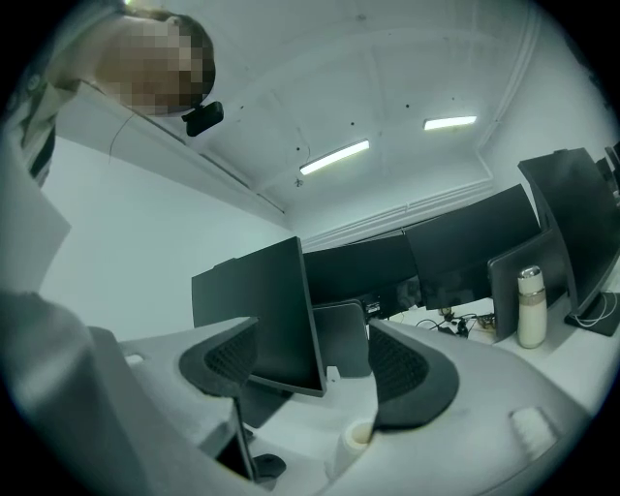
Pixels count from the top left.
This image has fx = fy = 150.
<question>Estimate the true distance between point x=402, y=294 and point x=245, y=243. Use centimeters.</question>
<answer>214.0 cm</answer>
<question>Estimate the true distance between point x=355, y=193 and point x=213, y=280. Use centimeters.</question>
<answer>331.1 cm</answer>
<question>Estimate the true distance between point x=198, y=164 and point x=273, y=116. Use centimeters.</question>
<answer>142.1 cm</answer>
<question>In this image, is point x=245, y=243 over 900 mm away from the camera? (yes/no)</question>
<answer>Yes</answer>
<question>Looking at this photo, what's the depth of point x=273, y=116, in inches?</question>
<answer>68.9 in</answer>
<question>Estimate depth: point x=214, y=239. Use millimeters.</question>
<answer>1677 mm</answer>
